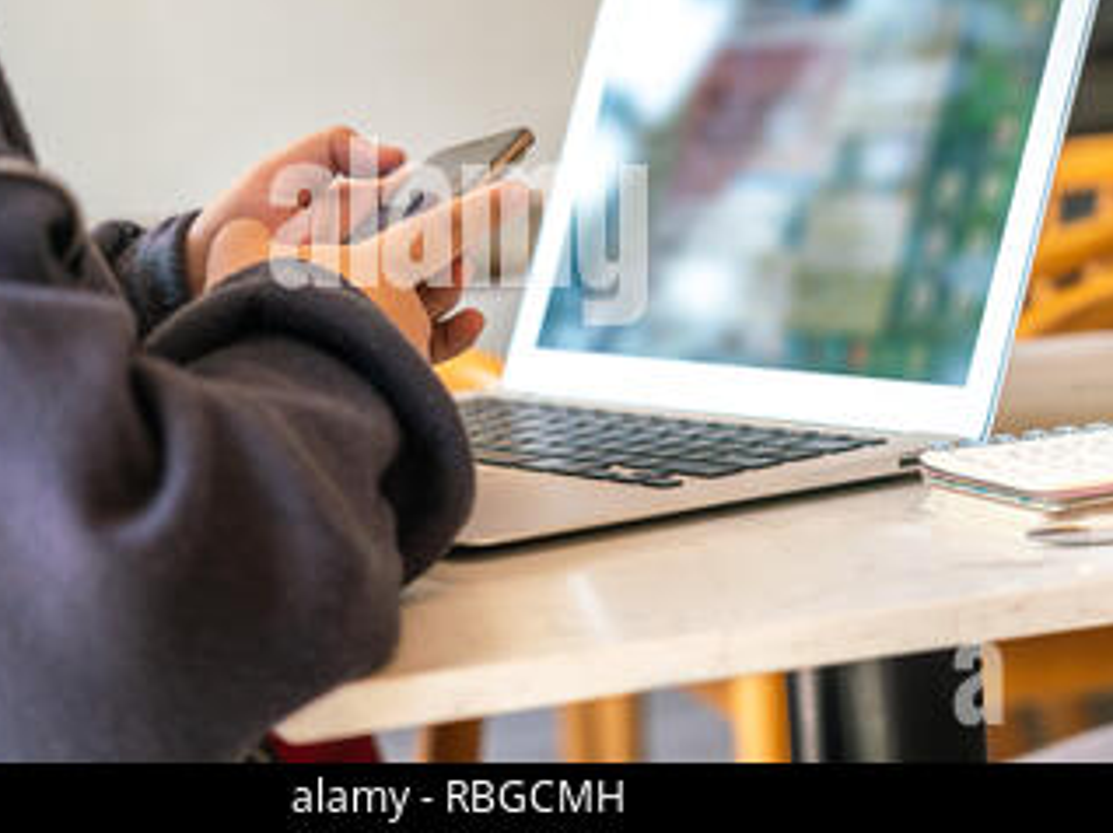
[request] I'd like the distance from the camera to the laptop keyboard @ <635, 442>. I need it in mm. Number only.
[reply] 1185
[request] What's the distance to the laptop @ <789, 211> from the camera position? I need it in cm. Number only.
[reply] 126.6
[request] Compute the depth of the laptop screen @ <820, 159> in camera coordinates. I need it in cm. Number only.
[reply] 125.5
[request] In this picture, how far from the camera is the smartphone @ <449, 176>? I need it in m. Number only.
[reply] 1.201
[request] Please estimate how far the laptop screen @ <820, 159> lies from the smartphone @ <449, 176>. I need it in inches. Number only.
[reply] 6.4
